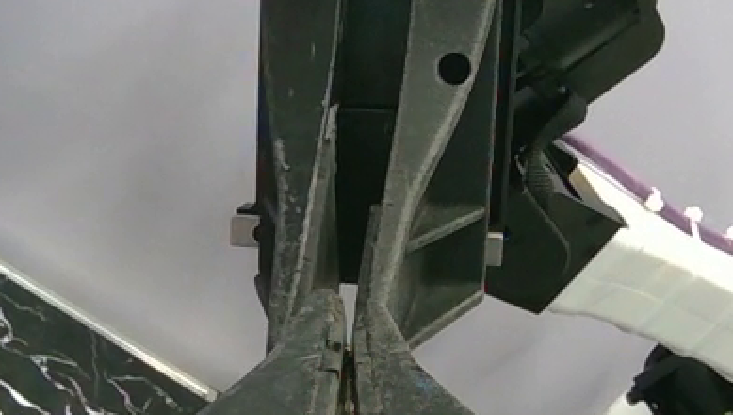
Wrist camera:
As far as I can tell, the spot at (630, 257) is 366 millimetres from the camera.
The distance from the camera to the spot at (560, 65) comes out to 300 millimetres.
The spot at (438, 131) has a depth from the camera of 183 millimetres.
Between the spot at (707, 370) and the spot at (289, 280), the object deeper in the scene is the spot at (707, 370).
